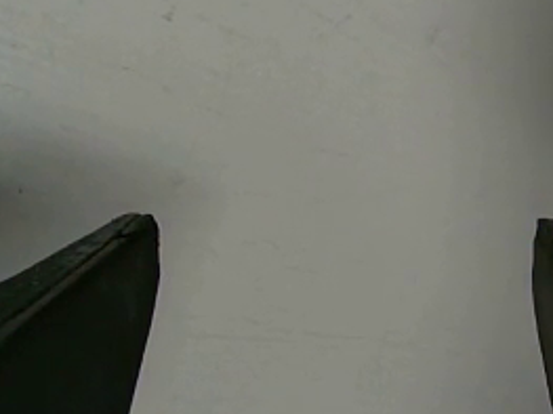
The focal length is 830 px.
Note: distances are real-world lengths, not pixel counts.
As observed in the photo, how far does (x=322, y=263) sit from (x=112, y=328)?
15.2 cm

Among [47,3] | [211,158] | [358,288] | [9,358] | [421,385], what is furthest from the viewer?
[421,385]

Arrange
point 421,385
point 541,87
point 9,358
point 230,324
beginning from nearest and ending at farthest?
point 9,358 → point 230,324 → point 541,87 → point 421,385

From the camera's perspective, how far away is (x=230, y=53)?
0.221 meters

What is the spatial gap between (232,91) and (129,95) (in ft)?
0.101

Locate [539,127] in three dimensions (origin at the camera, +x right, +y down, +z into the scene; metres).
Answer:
(0.107, -0.032, 0.325)

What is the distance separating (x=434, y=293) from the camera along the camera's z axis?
12.79 inches

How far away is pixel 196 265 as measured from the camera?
0.244 metres

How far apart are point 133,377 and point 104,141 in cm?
8.1

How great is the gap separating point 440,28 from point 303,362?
0.405 ft

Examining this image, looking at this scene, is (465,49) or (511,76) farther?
(511,76)

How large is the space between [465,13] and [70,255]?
18.7 centimetres

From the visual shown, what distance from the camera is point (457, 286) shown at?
0.333 m

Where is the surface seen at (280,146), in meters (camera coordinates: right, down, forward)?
(0.002, -0.018, 0.245)

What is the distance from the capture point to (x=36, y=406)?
0.105m

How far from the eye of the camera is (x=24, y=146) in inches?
7.77

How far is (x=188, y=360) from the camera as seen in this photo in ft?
0.846

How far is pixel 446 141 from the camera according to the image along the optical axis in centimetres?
29.2

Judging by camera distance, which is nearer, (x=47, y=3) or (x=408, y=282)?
(x=47, y=3)

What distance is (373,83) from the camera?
258 mm

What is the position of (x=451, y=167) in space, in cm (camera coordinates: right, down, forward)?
(6.4, -1.5, 30.0)

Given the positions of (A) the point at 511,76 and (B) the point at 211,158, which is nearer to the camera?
(B) the point at 211,158

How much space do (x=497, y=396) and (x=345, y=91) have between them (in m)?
0.206
